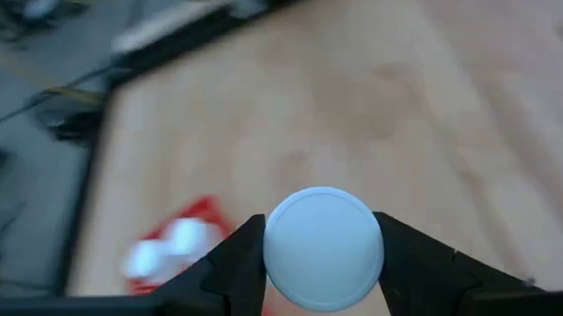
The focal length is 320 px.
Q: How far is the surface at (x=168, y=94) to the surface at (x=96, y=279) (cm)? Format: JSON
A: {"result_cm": 29.6}
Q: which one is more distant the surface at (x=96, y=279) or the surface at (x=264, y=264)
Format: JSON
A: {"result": "surface at (x=96, y=279)"}
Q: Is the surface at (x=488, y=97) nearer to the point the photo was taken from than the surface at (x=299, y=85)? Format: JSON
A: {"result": true}
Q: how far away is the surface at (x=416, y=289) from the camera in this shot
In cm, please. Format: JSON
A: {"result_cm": 7.2}
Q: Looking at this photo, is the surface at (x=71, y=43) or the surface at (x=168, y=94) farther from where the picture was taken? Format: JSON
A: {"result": "surface at (x=71, y=43)"}
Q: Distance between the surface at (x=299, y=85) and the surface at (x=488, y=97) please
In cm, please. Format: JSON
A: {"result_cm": 21.5}
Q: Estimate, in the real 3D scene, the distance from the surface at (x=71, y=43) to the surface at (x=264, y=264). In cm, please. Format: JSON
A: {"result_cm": 375.2}
